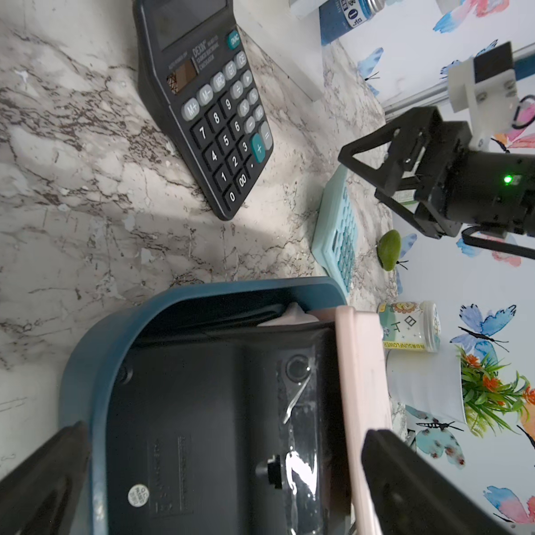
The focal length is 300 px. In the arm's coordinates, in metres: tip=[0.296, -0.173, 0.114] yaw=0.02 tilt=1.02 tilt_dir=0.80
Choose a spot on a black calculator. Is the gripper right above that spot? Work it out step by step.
Black calculator: at (198, 90)
Spot straight below the gripper: (123, 410)
Error right in the picture ~ 0.050 m
Error up in the picture ~ 0.187 m
Picture right, in the arm's axes = (cos(yaw), sin(yaw)) = (cos(0.02), sin(0.02)) = (1.000, 0.020)
Picture up, in the arm's axes = (-sin(yaw), cos(yaw)) = (-0.020, 1.000)
Move = error right * picture right + error up * picture up = 0.050 * (1.000, 0.020) + 0.187 * (-0.020, 1.000) = (0.046, 0.188) m
New position = tip + move = (0.296, -0.173) + (0.046, 0.188) = (0.342, 0.015) m
Length of the move = sqrt(0.046**2 + 0.188**2) = 0.194 m
Lined up (within 0.02 m)? 0.194 >= 0.02, so no
